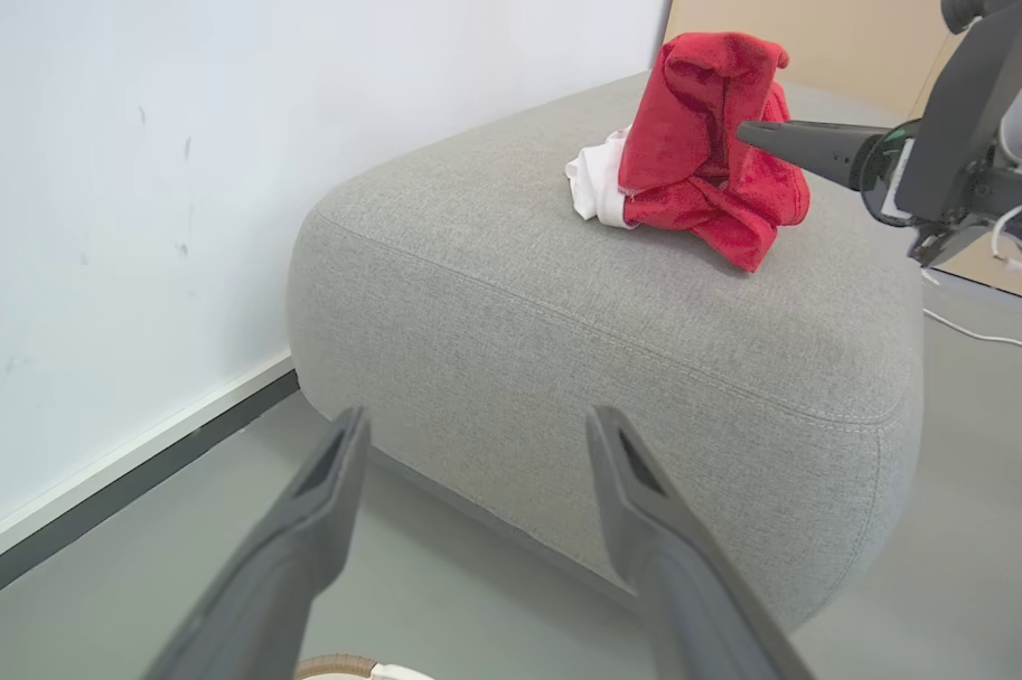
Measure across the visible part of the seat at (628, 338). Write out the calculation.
Actual span: about 51.9 cm
Opposite edges: (365, 172), (901, 511)
Apparent span = sqrt((901 - 365)^2 + (511 - 172)^2) = 634 px
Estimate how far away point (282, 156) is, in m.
0.590
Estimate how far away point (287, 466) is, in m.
0.656
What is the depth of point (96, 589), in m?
0.522
